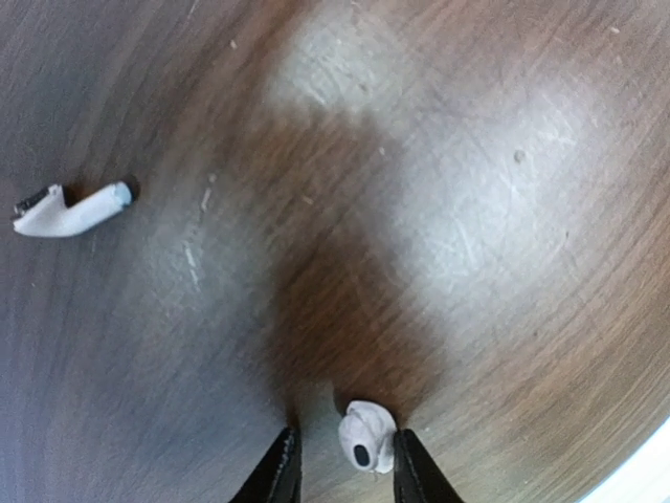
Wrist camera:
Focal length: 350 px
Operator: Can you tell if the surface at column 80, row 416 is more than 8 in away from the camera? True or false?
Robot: false
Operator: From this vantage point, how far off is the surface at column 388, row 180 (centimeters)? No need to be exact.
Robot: 7
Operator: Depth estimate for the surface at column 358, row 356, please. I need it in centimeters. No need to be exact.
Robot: 9
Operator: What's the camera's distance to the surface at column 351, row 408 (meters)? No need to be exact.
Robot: 0.09
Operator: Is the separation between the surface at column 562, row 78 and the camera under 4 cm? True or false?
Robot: false
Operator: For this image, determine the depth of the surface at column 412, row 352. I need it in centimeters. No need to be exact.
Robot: 9
